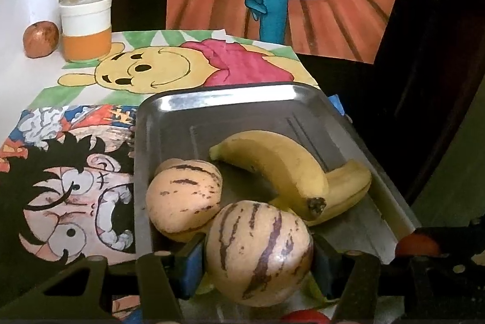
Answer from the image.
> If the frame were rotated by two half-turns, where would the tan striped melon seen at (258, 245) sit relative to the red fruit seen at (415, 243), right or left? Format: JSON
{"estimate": "left"}
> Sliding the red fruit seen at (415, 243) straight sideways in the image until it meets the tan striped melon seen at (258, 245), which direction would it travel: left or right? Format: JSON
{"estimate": "left"}
